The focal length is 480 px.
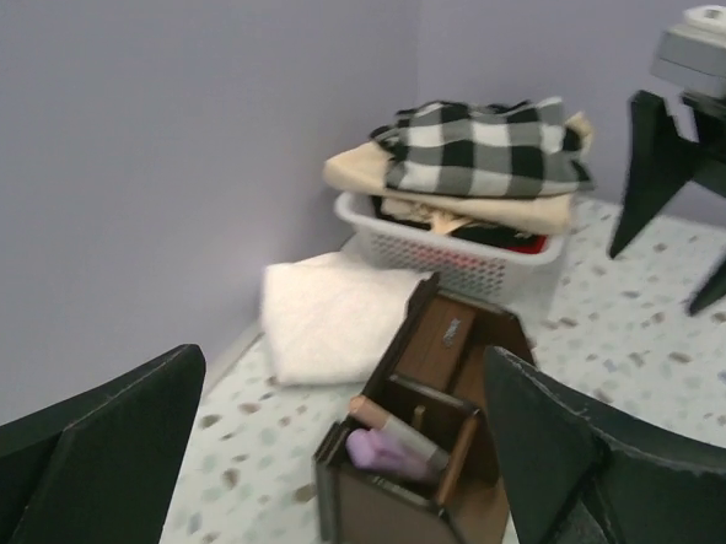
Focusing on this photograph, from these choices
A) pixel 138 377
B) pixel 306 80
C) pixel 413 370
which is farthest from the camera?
pixel 306 80

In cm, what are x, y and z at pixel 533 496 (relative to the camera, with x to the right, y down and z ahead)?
(3.8, 5.0, 10.4)

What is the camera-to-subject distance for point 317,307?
54.9 cm

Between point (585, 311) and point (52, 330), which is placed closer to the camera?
point (52, 330)

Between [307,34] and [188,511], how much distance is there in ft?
1.660

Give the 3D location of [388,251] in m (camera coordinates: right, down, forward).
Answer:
(0.032, -0.026, 0.594)

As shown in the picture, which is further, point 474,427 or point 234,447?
point 234,447

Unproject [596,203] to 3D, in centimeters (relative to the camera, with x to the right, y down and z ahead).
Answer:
(37.1, -10.9, 75.5)

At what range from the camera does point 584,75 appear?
2.375ft

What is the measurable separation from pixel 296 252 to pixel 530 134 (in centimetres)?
32.7

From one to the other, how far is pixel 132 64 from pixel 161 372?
1.109 feet

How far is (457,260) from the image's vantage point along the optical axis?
0.550 metres

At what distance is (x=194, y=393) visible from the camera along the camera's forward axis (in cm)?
13.9

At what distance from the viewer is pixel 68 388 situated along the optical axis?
396 millimetres

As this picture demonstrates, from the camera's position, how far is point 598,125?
0.752 metres

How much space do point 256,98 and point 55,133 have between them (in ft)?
0.703

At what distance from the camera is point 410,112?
641 millimetres

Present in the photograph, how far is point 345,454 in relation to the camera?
298 mm

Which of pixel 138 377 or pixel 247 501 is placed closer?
pixel 138 377

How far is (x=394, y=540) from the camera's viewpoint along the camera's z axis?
1.064ft

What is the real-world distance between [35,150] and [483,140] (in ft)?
1.413

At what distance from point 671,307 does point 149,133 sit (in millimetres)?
604

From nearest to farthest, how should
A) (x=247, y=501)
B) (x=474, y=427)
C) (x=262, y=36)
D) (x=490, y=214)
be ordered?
(x=474, y=427) < (x=247, y=501) < (x=262, y=36) < (x=490, y=214)
